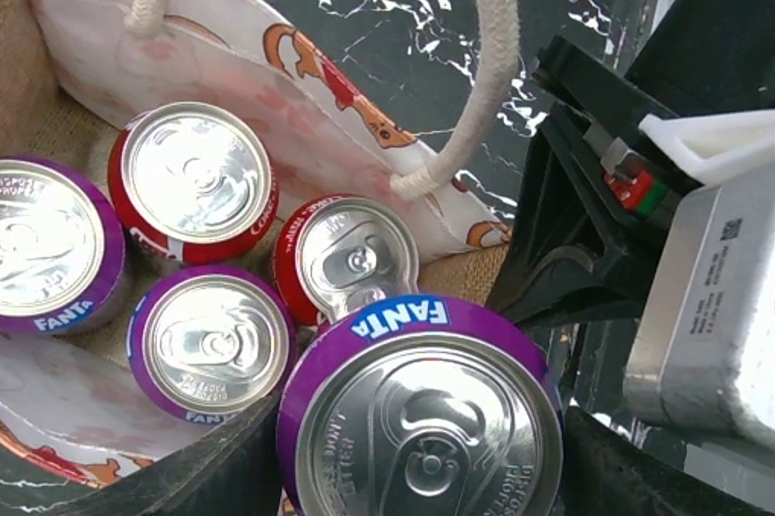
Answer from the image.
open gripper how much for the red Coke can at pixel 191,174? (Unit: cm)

The red Coke can at pixel 191,174: about 6.0 cm.

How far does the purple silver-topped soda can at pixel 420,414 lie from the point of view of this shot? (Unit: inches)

Looks like 4.6 in.

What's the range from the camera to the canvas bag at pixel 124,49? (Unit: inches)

Roughly 9.1 in from the viewpoint.

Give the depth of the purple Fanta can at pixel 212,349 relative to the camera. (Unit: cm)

Maybe 22.9 cm.

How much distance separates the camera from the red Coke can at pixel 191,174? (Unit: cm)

Maybe 22.5 cm.

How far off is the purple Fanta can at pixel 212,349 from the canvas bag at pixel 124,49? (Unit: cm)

Just about 12.2 cm.

